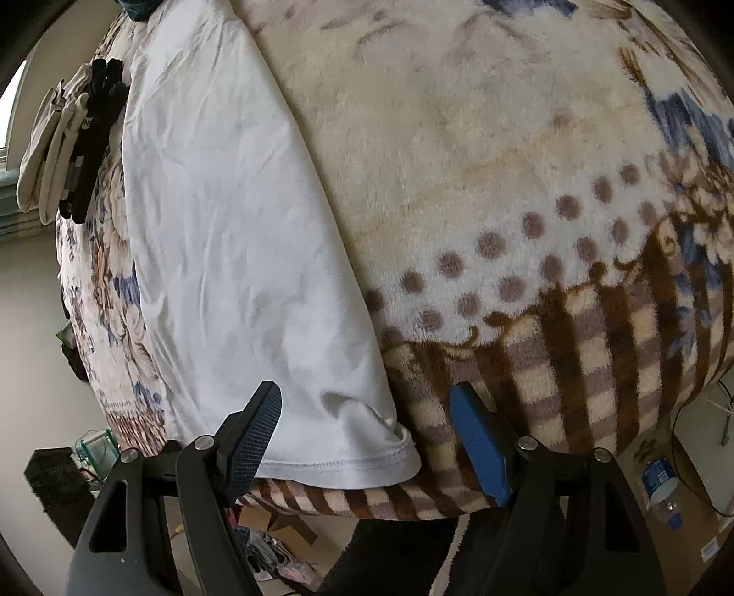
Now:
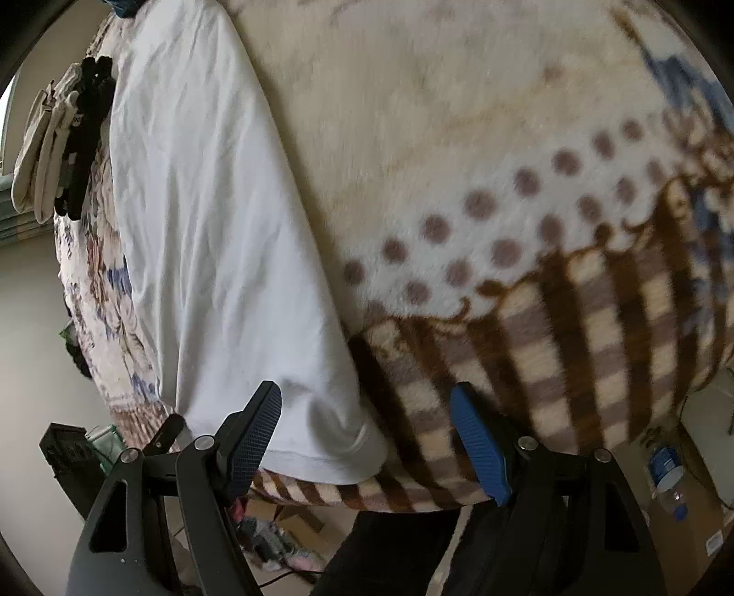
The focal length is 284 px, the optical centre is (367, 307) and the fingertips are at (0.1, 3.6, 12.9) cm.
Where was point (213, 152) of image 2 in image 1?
[237, 171]
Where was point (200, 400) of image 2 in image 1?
[215, 412]
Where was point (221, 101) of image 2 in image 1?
[245, 122]
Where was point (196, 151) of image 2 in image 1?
[218, 169]
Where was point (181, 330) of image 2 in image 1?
[200, 343]
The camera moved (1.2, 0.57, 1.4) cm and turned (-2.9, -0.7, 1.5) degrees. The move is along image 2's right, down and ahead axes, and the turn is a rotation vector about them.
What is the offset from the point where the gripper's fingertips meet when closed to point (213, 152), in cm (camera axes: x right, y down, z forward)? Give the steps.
Same point in image 1: (237, 171)
Lens distortion: too large to triangulate
Estimated depth: about 15.1 cm
Right of the camera: about -10.5 cm
Down from the camera: about -10.6 cm
Offset = (right, down, depth) - fingertips = (-10.5, -10.6, 15.1) - (0.1, 3.6, 12.9) = (-10.6, -14.2, 2.2) cm
Between the fingers? no
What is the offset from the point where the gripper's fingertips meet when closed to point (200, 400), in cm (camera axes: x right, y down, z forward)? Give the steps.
Same point in image 1: (215, 412)
Lens distortion: too large to triangulate
Estimated depth: about 22.2 cm
Right of the camera: about -15.6 cm
Down from the camera: about 8.7 cm
Offset = (right, down, depth) - fingertips = (-15.6, 8.7, 22.2) - (0.1, 3.6, 12.9) = (-15.7, 5.1, 9.3) cm
Between the fingers? no
